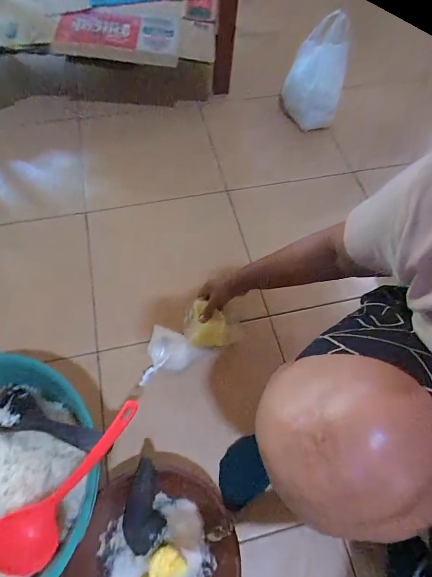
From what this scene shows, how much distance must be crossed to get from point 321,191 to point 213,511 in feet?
2.894

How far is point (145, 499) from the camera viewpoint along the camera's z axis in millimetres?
587

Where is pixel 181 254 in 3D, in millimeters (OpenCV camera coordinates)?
(-110, -109, 1107)

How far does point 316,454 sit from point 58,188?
1.032 metres

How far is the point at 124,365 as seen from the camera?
2.420 ft

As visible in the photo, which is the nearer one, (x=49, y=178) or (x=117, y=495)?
(x=117, y=495)

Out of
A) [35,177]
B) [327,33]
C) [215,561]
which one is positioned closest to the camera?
[215,561]

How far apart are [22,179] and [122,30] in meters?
0.500

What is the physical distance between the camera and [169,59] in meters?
0.924

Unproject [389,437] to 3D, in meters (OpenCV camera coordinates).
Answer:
(0.123, 0.106, 0.250)

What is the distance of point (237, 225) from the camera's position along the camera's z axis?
41.94 inches

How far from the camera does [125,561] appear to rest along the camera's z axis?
567 millimetres

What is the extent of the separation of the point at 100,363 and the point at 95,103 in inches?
32.50

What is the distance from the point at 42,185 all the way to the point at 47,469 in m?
0.780

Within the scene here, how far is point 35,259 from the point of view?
916 mm

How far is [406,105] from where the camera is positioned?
109.6 cm

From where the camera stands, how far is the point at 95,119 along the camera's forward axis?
3.731 feet

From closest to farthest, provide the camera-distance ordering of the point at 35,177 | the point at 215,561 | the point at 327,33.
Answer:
1. the point at 215,561
2. the point at 327,33
3. the point at 35,177

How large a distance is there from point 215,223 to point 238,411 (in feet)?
1.855

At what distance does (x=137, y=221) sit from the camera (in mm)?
974

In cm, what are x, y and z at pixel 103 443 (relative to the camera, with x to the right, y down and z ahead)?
(-15.6, 21.5, 48.1)

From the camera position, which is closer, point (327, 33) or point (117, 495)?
point (117, 495)

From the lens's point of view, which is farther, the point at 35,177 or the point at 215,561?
the point at 35,177
